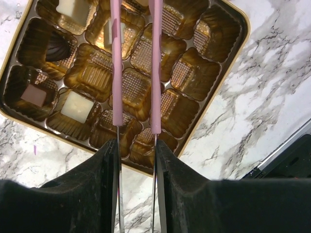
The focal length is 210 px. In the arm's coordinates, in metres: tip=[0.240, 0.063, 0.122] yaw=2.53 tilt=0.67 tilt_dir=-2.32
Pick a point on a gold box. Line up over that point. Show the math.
Gold box: at (190, 73)
Going straight down, the gripper lands at: (132, 118)
Gap right in the image ≈ 0.070 m
Gap up in the image ≈ 0.048 m
Image right, in the arm's axes = (cos(yaw), sin(yaw)) = (cos(2.53), sin(2.53)) = (-0.819, 0.574)
Image up, in the arm's axes = (-sin(yaw), cos(yaw)) = (-0.574, -0.819)
Move = gap right · image right + gap up · image up = 0.070 · (-0.819, 0.574) + 0.048 · (-0.574, -0.819) = (-0.085, 0.001) m
Goal = tip + move = (0.240, 0.063) + (-0.085, 0.001) = (0.155, 0.064) m
Length of the move = √((-0.085)² + 0.001²) = 0.085 m
Lined up before moving (within 0.02 m)? 0.085 ≥ 0.02, so no
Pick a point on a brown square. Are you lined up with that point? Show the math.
Brown square: at (34, 95)
Going straight down, the gripper lands at: (132, 118)
Gap right in the image ≈ -0.093 m
Gap up in the image ≈ 0.030 m
Image right, in the arm's axes = (cos(yaw), sin(yaw)) = (cos(2.53), sin(2.53)) = (-0.819, 0.574)
Image up, in the arm's axes = (-sin(yaw), cos(yaw)) = (-0.574, -0.819)
Move = gap right · image right + gap up · image up = -0.093 · (-0.819, 0.574) + 0.030 · (-0.574, -0.819) = (0.059, -0.078) m
Goal = tip + move = (0.240, 0.063) + (0.059, -0.078) = (0.299, -0.015) m
Length of the move = √(0.059² + (-0.078)²) = 0.098 m
Lined up (within 0.02 m)? 0.098 ≥ 0.02, so no
